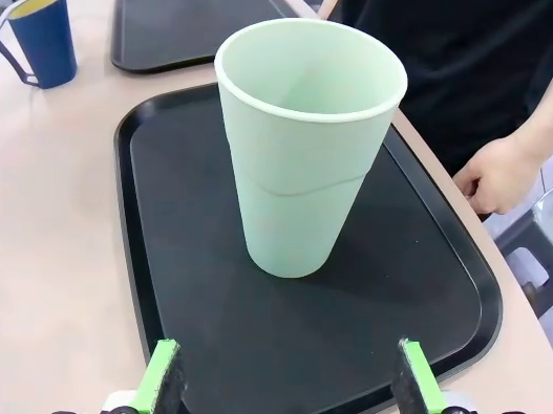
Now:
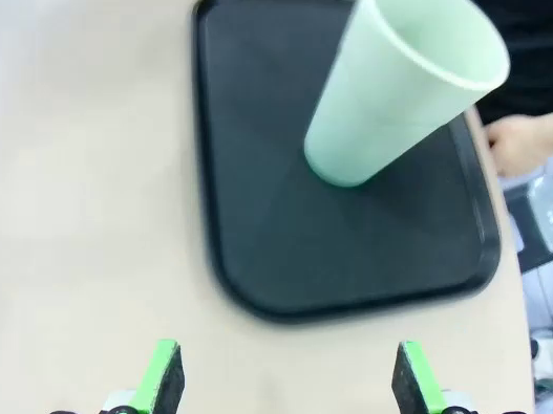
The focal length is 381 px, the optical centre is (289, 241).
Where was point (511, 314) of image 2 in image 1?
[538, 360]
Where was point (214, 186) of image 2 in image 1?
[157, 313]
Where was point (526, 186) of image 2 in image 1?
[531, 211]
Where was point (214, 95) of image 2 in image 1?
[146, 218]
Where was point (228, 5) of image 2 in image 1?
[149, 121]
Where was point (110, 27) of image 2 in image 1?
[45, 171]
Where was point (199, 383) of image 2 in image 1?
out of view
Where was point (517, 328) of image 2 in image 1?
[550, 372]
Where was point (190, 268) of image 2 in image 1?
hidden
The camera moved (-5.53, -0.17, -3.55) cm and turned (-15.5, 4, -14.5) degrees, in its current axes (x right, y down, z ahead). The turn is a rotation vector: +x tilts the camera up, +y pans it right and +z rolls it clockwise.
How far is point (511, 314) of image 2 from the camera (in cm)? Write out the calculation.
Match in image 1: (538, 360)
Lens distortion: too large to triangulate
Depth by eye ~ 32.8 cm
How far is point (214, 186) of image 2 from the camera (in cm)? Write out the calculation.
Match in image 1: (157, 313)
Lens distortion: too large to triangulate
Depth by eye ~ 28.7 cm
